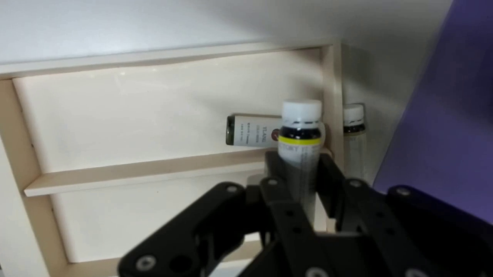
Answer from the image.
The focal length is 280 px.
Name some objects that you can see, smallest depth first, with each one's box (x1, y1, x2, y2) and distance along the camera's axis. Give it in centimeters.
1. small dark glass bottle: [278, 100, 322, 224]; 15.6 cm
2. small dark glass bottle: [226, 114, 282, 148]; 21.6 cm
3. wooden tray: [0, 42, 343, 277]; 23.6 cm
4. purple board: [374, 0, 493, 222]; 25.3 cm

